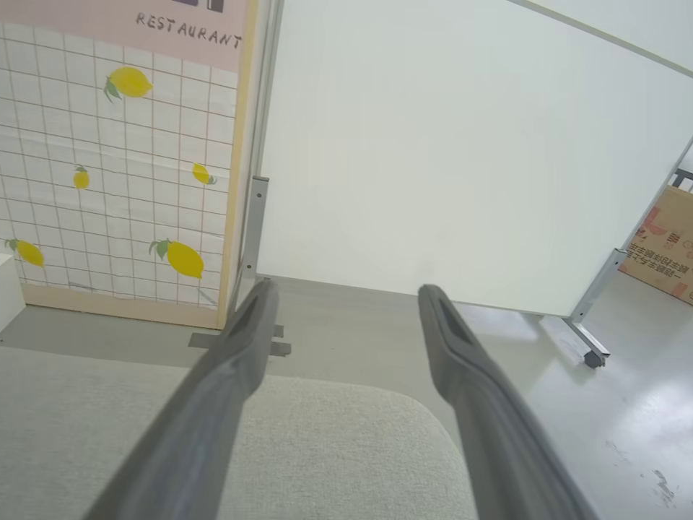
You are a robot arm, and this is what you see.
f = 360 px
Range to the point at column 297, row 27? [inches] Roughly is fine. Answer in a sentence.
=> The depth of the point at column 297, row 27 is 29 in.
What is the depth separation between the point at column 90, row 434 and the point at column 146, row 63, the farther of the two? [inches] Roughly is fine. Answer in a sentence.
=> The point at column 146, row 63 is more remote from the camera than the point at column 90, row 434 by 12 in.
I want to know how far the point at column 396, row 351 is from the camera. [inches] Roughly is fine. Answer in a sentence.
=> Relative to the camera, the point at column 396, row 351 sits at a depth of 39 in.
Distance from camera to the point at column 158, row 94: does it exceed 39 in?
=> no
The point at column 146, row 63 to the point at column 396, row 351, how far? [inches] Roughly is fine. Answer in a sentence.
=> Measured point to point, the point at column 146, row 63 and the point at column 396, row 351 are 34 in apart.
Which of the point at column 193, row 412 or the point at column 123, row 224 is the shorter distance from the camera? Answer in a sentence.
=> Measured from the camera, the closer of the point at column 193, row 412 and the point at column 123, row 224 is the point at column 193, row 412.
